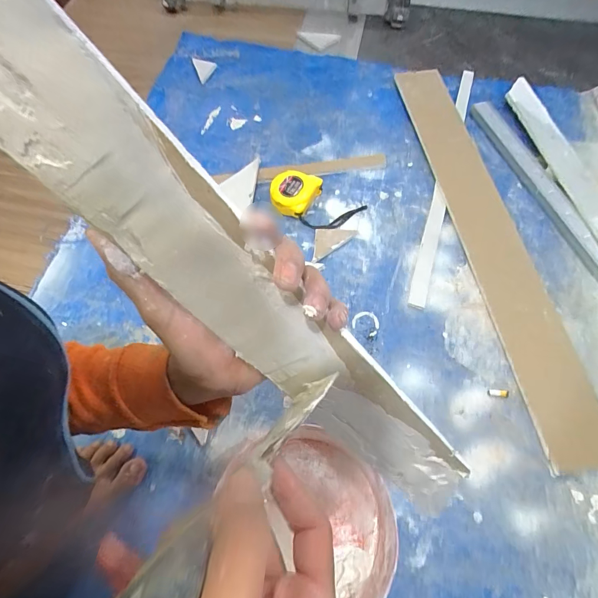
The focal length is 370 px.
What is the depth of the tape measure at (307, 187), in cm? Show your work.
Endpoints: (271, 181), (350, 218)
Real span ≈ 15.3 cm
Apparent span = sqrt((350 - 271)^2 + (218 - 181)^2) = 87 px
Depth = focal length * real span / apparent span = 370 * 15.3 / 87 = 65.1 cm
